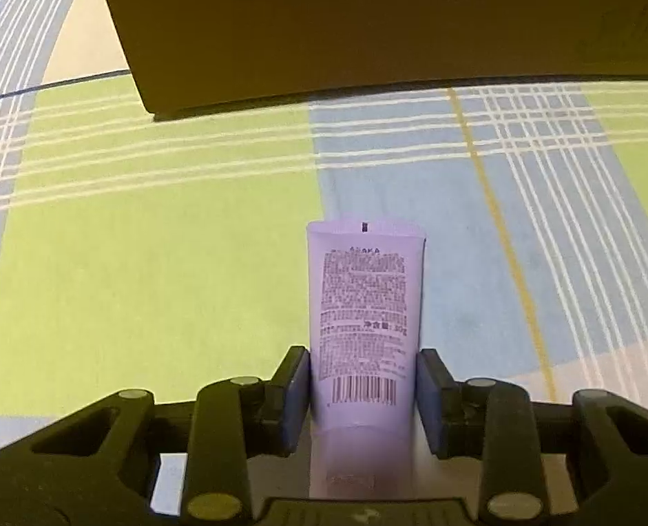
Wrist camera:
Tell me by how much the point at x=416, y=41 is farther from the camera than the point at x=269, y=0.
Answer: Relative to the point at x=269, y=0, the point at x=416, y=41 is further back by 2.9 centimetres.
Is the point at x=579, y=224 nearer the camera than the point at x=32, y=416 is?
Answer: No.
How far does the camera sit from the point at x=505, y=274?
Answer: The estimated depth of the point at x=505, y=274 from the camera is 18.8 centimetres.
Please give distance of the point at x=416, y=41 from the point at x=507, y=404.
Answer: The point at x=416, y=41 and the point at x=507, y=404 sit about 16.5 centimetres from each other.
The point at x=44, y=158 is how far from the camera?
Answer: The camera sees the point at x=44, y=158 at a depth of 21.4 centimetres.
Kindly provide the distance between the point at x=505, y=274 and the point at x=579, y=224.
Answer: Straight-line distance, the point at x=505, y=274 to the point at x=579, y=224: 4.4 centimetres.
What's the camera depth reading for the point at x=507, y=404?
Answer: In camera coordinates, the point at x=507, y=404 has a depth of 9.0 centimetres.
